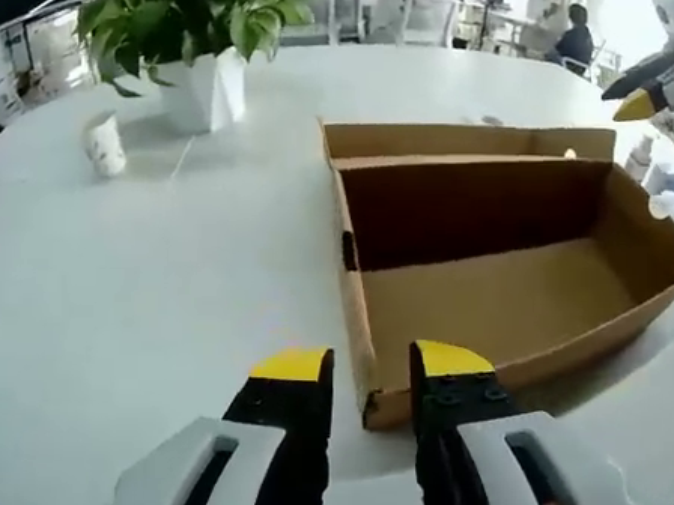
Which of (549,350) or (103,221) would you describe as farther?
(103,221)

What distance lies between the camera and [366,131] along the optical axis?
1.147ft

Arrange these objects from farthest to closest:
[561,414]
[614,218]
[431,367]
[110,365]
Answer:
1. [614,218]
2. [110,365]
3. [561,414]
4. [431,367]

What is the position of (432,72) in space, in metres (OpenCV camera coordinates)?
(0.222, -0.419, 0.640)

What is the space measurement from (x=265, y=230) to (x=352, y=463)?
8.64 inches

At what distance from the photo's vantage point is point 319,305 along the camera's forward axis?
0.249m

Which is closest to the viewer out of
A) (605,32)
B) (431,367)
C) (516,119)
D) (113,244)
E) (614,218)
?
(431,367)

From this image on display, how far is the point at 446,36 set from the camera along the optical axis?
6.349ft

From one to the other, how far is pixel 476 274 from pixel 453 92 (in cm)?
46.4

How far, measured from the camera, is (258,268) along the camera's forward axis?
10.82 inches

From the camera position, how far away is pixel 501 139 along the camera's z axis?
0.362 meters

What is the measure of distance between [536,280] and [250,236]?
270mm

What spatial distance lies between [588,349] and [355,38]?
3.089 meters

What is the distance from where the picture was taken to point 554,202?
24.9cm

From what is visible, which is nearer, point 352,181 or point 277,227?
point 352,181

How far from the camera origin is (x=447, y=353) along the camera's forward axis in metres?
0.099

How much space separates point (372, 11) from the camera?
2.073m

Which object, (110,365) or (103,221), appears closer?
(110,365)

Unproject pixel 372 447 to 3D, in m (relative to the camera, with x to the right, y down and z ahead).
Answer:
(0.019, 0.125, 0.175)

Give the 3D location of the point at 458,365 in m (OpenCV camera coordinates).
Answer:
(0.037, 0.037, 0.091)

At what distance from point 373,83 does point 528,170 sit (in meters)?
0.456

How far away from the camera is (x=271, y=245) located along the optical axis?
0.292 meters

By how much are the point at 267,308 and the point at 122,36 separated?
0.410 meters
